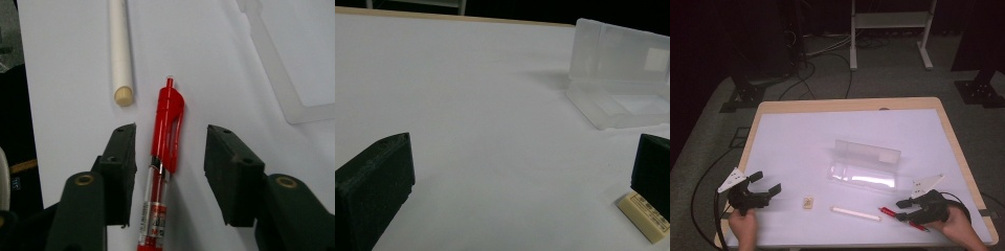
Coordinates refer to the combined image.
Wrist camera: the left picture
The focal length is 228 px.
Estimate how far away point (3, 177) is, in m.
0.26
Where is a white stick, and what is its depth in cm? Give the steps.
Position in the image: (119, 51)
Opposite edges: (109, 53), (131, 52)
Size in pixels = √((131 - 109)² + (53 - 52)²) = 22 px
Physical size ≈ 1.4 cm
Distance from the camera = focal length · physical size / size in pixels = 228 · 1.4 / 22 = 14.5 cm
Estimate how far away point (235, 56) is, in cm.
15.3
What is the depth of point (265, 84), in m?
0.14
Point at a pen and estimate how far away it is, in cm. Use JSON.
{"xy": [163, 157], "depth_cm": 12.4}
